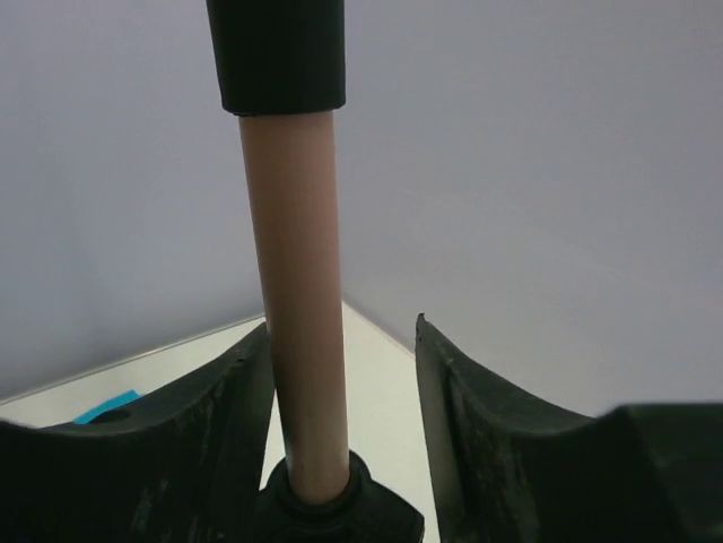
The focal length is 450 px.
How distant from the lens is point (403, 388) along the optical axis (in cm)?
60.0

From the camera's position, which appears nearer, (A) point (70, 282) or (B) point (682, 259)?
(B) point (682, 259)

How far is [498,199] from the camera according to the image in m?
0.464

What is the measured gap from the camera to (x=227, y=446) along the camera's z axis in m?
0.093

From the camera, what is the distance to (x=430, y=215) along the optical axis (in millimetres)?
559

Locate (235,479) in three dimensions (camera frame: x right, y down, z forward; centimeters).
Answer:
(-2.9, 4.6, 9.9)

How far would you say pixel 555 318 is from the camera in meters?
0.442

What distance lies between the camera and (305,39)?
0.089 m

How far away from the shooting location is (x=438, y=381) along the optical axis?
0.103 meters

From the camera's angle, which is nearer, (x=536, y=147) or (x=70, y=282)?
(x=536, y=147)

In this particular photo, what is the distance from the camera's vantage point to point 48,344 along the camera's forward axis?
641 mm

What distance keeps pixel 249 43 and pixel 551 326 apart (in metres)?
0.431

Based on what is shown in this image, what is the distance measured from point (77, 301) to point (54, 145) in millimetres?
222

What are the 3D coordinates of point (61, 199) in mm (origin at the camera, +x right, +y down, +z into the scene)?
(-407, -100, 589)

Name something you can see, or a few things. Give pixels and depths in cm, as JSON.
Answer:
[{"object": "black collar", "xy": [276, 51], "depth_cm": 8.9}]

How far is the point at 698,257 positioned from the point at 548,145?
15.2cm

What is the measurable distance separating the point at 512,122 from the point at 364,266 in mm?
359

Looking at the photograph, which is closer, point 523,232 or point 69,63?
point 523,232
